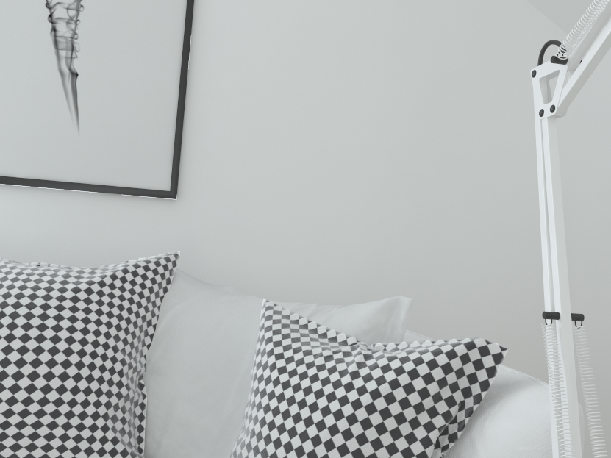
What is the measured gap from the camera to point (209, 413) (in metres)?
1.21

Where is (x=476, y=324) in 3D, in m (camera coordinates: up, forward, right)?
(-0.27, 1.90, 0.49)

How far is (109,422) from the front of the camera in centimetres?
113

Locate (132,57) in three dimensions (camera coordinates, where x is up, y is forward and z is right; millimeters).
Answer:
(458, 1718, -462)

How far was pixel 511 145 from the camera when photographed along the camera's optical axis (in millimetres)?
1931

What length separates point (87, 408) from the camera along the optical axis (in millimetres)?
1117

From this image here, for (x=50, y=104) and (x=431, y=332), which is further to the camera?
(x=431, y=332)

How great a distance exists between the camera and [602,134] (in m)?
1.82

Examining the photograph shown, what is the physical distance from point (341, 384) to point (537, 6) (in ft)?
4.85

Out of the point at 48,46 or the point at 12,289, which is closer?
the point at 12,289

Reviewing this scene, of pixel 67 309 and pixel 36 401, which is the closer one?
pixel 36 401

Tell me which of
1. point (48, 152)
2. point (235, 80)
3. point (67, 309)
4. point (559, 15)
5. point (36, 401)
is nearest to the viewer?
point (36, 401)

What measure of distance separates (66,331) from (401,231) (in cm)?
100

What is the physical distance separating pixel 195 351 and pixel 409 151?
917 mm

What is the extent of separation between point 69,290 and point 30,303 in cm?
7

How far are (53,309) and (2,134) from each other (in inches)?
26.9

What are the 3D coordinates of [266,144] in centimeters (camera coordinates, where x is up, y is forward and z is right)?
(23, 179, -11)

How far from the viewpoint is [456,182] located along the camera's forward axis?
74.6 inches

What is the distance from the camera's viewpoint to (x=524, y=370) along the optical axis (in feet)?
6.30

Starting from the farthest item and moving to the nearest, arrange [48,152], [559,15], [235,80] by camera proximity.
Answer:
[559,15]
[235,80]
[48,152]

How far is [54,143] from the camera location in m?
1.68

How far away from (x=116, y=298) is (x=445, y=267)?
0.99 metres

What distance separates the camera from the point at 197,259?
1747 millimetres
